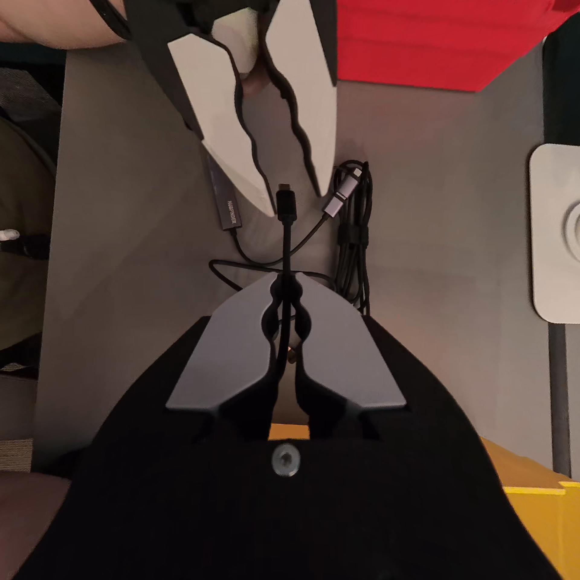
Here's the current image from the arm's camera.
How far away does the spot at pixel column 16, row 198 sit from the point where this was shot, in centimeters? Approx. 29.8 cm.
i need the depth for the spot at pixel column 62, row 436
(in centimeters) Approx. 24.7 cm.
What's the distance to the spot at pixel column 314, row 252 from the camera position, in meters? Approx. 0.281 m.
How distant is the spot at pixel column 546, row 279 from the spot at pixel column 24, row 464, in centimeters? Approx. 160.6 cm.
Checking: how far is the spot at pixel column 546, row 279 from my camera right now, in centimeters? Approx. 30.0 cm.
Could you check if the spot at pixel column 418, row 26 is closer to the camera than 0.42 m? Yes.
